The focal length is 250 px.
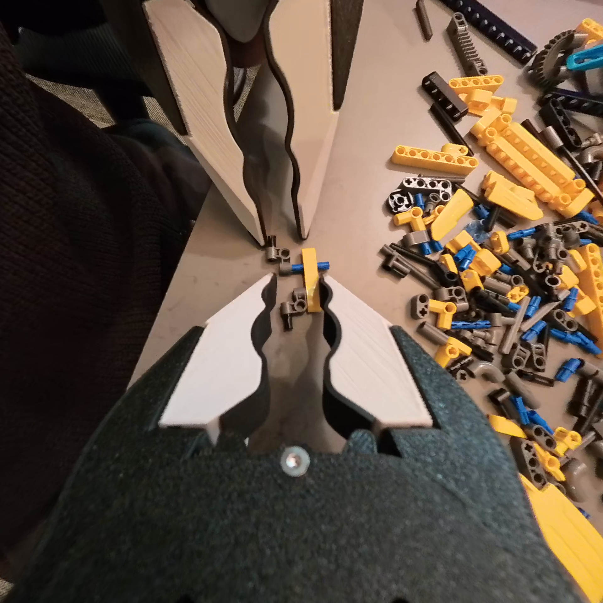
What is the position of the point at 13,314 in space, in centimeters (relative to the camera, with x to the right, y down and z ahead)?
(-15.9, 0.7, 14.0)

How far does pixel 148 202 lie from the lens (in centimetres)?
22.4

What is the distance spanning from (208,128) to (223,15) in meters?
0.052

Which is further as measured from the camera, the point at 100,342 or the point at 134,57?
the point at 100,342

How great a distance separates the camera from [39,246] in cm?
14.7

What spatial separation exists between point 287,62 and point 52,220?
159 millimetres

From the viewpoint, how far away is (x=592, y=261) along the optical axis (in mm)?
162

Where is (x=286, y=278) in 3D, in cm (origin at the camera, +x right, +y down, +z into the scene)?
(-0.9, -1.4, 15.8)

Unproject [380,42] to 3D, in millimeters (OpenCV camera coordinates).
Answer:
(59, -194, 190)

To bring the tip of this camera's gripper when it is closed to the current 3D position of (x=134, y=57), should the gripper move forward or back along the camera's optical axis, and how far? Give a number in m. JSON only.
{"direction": "back", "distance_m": 0.055}

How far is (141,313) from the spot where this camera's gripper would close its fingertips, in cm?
14.1

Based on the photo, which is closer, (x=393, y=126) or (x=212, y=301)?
(x=212, y=301)

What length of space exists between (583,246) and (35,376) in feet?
1.156

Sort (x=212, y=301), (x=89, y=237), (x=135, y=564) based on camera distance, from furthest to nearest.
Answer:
(x=89, y=237) → (x=212, y=301) → (x=135, y=564)

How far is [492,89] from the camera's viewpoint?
0.181 m

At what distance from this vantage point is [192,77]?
10.2 centimetres

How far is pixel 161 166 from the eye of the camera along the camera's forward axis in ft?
0.910

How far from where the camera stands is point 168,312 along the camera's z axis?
5.97 inches

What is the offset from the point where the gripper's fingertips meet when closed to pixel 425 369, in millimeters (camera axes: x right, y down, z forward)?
(38, 35, -75)

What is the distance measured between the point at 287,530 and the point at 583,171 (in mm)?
262

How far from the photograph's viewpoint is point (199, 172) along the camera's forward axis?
0.292 m

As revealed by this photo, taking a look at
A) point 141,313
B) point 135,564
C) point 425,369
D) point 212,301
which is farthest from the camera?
point 141,313

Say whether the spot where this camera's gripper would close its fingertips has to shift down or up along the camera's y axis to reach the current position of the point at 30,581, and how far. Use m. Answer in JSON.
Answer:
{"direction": "down", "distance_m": 0.060}

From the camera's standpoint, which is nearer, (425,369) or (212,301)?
(425,369)

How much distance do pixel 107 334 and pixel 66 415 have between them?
0.059 m

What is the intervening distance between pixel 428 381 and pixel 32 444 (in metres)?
0.238

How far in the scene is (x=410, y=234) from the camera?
6.20 inches
